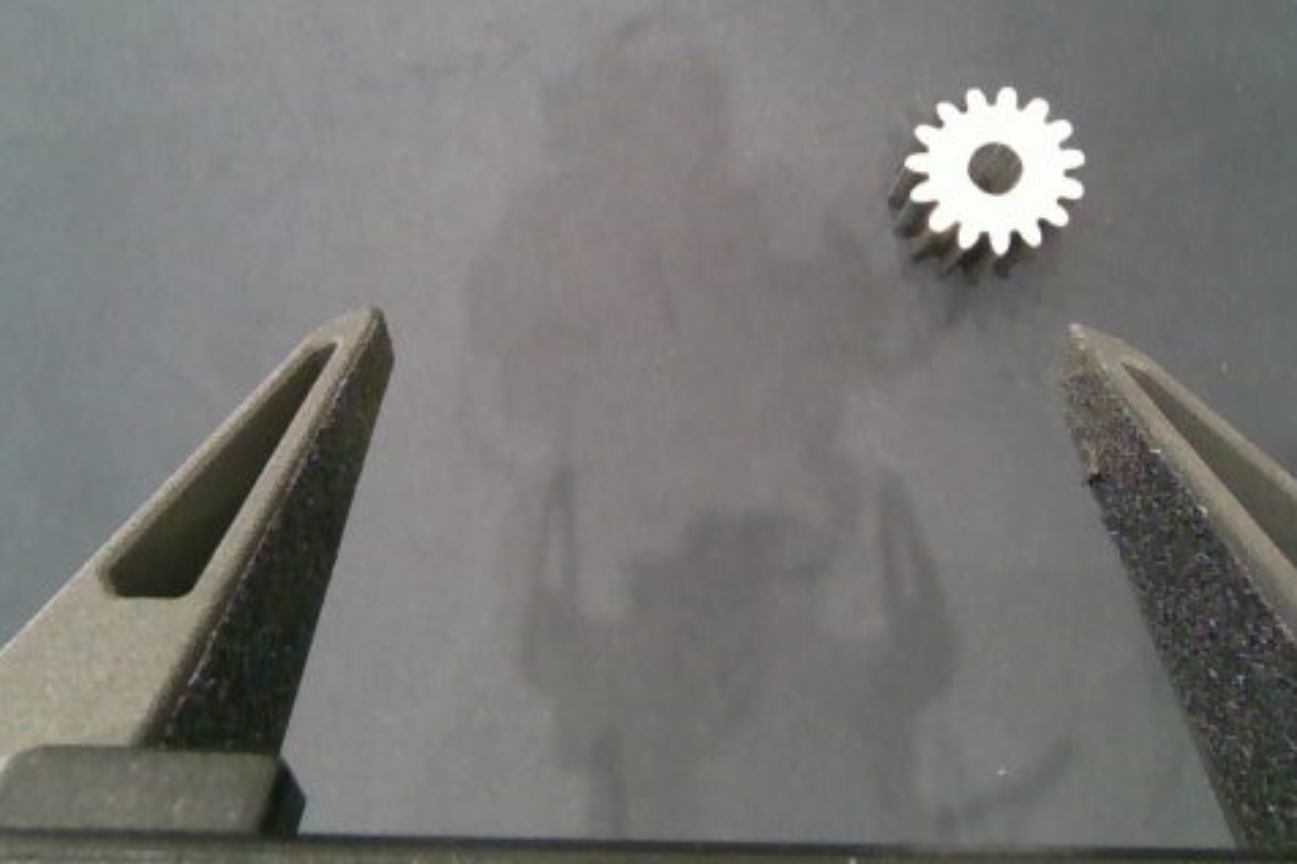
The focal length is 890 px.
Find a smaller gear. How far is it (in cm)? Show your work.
Position in the image: (990, 164)
Edge pixels: (974, 90), (1001, 257)
Span in the image = √((1001 - 974)² + (257 - 90)²) = 169 px
Actual span ≈ 5.0 cm
Depth = focal length × actual span / span in the image = 890 × 5.0 / 169 = 26.3 cm
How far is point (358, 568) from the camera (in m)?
0.288
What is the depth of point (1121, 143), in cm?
28.5
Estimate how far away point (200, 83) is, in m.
0.314
